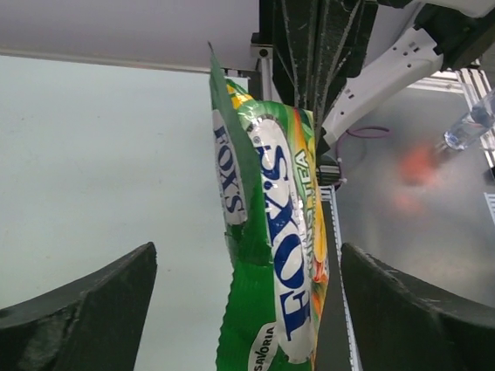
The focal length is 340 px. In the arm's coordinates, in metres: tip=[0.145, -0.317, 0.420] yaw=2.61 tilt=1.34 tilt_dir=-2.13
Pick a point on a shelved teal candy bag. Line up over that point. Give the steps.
Shelved teal candy bag: pixel (264, 139)
Spot straight below the gripper: (246, 252)
Offset right in the picture ≈ 0.002 m
Offset up in the picture ≈ 0.032 m
Picture right, in the arm's axes = (cos(yaw), sin(yaw)) = (cos(2.61), sin(2.61)) = (-0.862, 0.507)
Picture up, in the arm's axes = (-sin(yaw), cos(yaw)) = (-0.507, -0.862)
Move = offset right * picture right + offset up * picture up = 0.002 * (-0.862, 0.507) + 0.032 * (-0.507, -0.862) = (-0.018, -0.027) m
New position = tip + move = (0.145, -0.317) + (-0.018, -0.027) = (0.127, -0.344) m
Length of the move = sqrt((-0.018)^2 + (-0.027)^2) = 0.032 m
Lined up already (within 0.02 m)? 0.032 >= 0.02, so no
